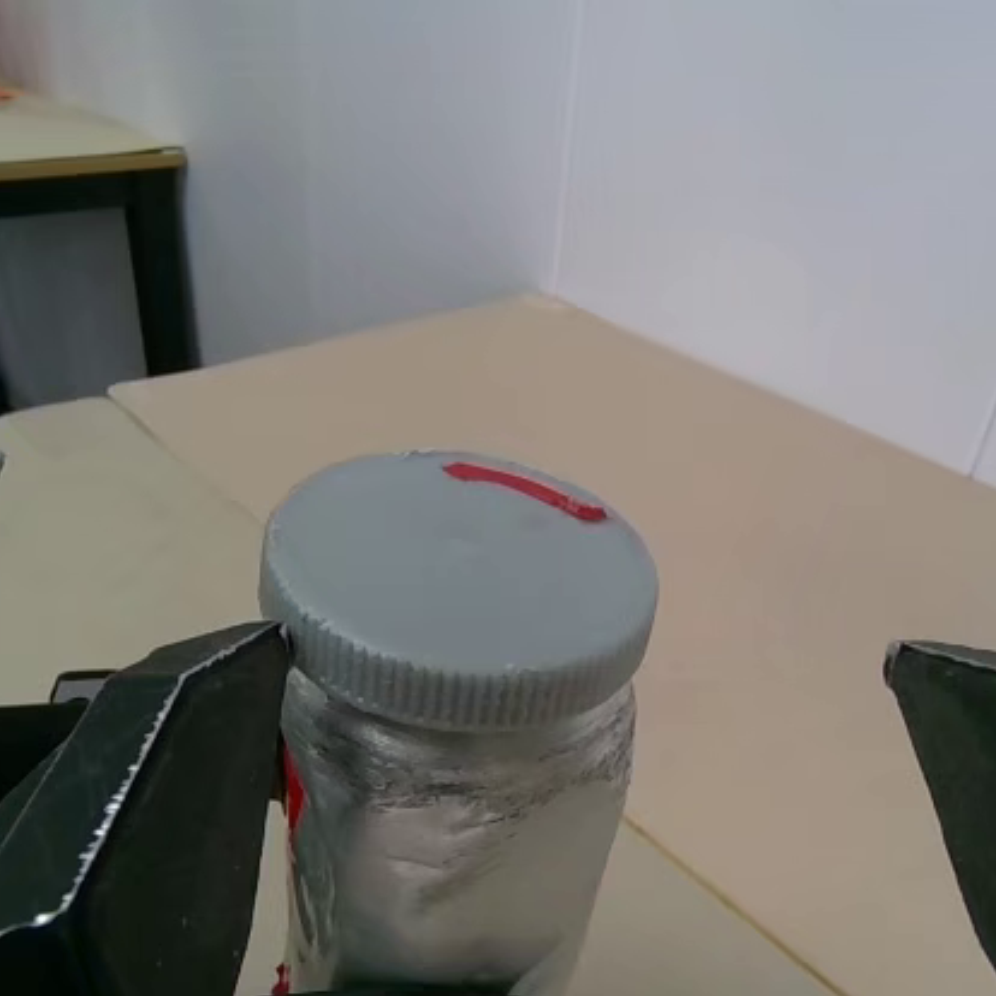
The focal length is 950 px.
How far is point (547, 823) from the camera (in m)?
0.106
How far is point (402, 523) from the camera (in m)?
0.110
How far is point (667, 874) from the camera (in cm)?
32.0
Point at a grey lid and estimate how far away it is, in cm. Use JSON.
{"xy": [446, 602], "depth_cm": 9.8}
